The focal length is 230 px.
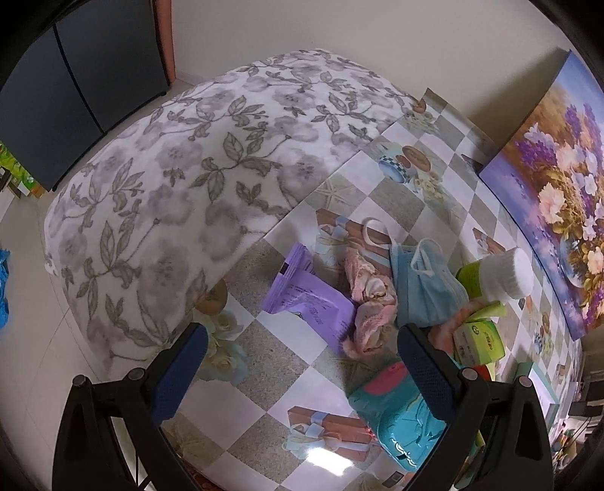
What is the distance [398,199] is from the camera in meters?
0.27

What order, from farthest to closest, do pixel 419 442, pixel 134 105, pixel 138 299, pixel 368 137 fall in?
pixel 134 105, pixel 368 137, pixel 138 299, pixel 419 442

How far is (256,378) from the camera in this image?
0.19 meters

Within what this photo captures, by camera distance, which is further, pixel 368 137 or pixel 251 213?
pixel 368 137

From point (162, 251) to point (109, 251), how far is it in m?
0.08

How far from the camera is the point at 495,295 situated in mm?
167

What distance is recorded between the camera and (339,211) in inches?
9.74

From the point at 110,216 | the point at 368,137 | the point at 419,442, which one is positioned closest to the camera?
the point at 419,442

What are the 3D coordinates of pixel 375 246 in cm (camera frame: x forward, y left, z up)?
(24.1, -8.1, 1.4)

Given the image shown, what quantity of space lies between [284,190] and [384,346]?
0.19 m

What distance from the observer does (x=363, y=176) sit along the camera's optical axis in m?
0.27

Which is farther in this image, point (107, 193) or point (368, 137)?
point (368, 137)

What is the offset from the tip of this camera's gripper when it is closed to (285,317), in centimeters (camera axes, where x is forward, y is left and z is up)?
(7.6, 1.4, -1.8)

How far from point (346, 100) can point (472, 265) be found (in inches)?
12.64

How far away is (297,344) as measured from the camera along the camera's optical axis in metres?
0.20

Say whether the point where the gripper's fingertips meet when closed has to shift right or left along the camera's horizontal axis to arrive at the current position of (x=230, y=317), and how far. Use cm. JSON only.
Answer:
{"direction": "left", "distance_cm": 6.3}

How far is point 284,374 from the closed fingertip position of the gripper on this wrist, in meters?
0.09

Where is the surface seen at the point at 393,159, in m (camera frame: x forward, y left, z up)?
(0.288, -0.131, 0.142)

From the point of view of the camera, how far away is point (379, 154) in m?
0.29

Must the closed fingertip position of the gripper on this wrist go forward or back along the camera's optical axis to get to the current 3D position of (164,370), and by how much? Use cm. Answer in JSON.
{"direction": "back", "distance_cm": 6.3}

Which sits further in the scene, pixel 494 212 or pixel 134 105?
pixel 134 105

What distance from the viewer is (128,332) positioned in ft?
0.58

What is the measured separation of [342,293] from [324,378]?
0.275 feet

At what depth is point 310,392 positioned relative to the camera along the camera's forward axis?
188 mm

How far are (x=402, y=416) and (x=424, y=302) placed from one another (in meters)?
0.12

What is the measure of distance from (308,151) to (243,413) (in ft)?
0.98

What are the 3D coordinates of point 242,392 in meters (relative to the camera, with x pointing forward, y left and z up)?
(0.180, 0.053, -0.120)
